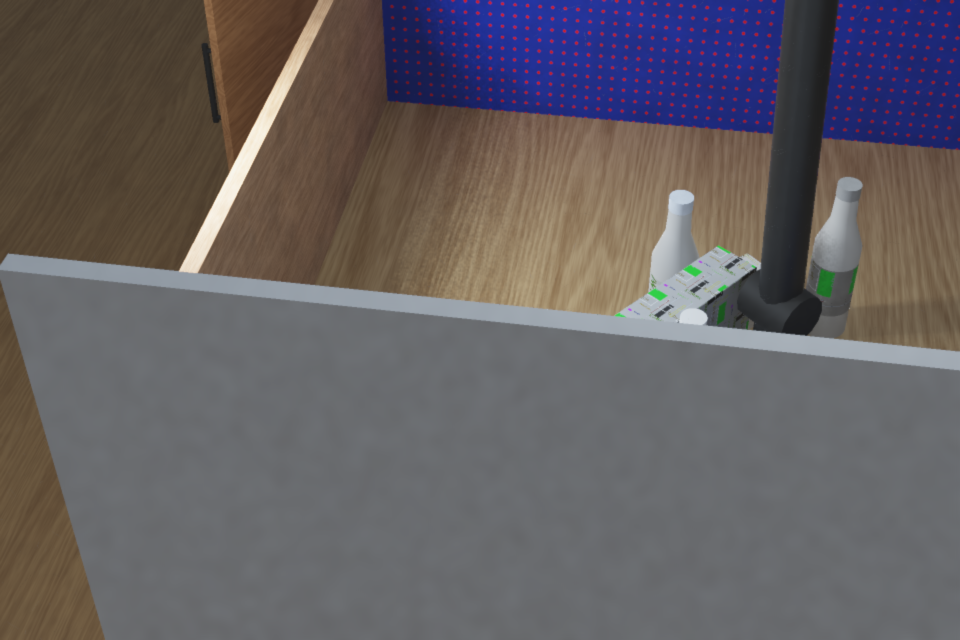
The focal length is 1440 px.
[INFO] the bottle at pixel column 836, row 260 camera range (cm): 183
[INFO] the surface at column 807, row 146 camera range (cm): 149
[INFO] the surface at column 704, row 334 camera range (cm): 104
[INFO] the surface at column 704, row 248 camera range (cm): 206
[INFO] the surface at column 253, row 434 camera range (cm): 118
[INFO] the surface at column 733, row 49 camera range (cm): 220
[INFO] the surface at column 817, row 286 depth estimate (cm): 187
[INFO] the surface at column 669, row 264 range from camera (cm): 181
